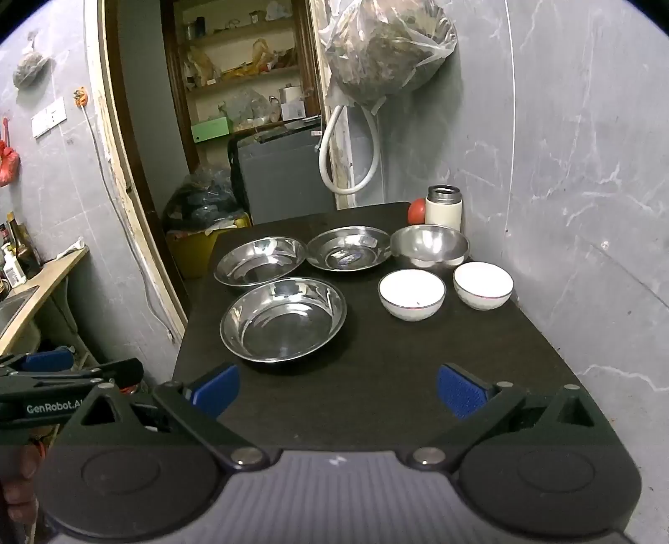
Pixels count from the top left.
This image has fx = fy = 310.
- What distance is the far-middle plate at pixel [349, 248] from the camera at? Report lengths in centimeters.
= 57.1
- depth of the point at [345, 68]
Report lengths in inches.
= 18.3
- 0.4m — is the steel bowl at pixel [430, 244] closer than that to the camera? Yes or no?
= No.
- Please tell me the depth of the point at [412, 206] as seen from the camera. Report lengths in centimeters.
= 58.3
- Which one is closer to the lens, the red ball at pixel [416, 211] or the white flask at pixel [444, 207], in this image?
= white flask
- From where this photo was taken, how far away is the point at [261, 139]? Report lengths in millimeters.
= 1170
